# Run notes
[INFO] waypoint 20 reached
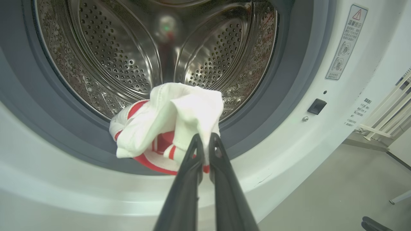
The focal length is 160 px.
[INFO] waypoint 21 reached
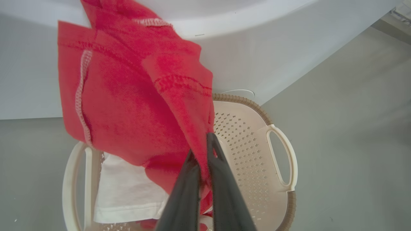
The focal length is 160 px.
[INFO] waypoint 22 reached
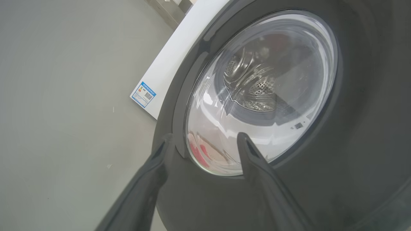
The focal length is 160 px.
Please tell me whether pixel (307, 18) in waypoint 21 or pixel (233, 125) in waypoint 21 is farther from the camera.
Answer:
Pixel (233, 125) in waypoint 21
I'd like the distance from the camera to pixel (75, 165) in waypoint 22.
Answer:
18.5 inches
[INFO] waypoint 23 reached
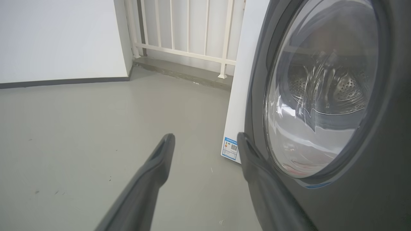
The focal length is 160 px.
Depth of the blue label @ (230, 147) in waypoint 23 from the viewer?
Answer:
28.0 inches
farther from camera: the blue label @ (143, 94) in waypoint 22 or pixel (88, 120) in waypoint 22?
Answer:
The blue label @ (143, 94) in waypoint 22
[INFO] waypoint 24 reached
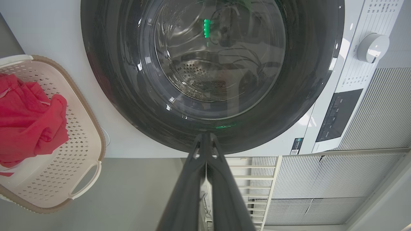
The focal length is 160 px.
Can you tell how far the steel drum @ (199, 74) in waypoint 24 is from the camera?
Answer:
16.5 inches
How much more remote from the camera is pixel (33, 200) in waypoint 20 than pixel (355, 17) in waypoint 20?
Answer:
1.2 inches
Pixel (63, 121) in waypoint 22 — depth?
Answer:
19.9 inches
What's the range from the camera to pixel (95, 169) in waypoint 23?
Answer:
26.6 inches
